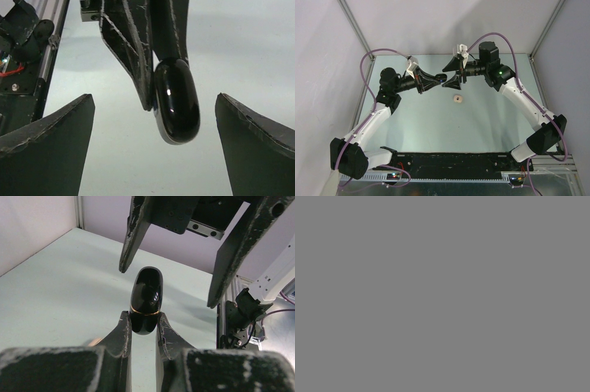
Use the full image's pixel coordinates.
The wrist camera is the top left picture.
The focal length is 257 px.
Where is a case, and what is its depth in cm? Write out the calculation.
Pixel: (176, 104)
Edges: (172, 58), (180, 144)
Apparent size = sqrt((180 - 172)^2 + (144 - 58)^2) = 86 px
True size ≈ 5.2 cm
Distance from the camera = focal length * true size / apparent size = 257 * 5.2 / 86 = 15.5 cm
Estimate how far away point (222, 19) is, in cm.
65.9
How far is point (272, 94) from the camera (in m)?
0.550
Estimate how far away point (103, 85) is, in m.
0.547
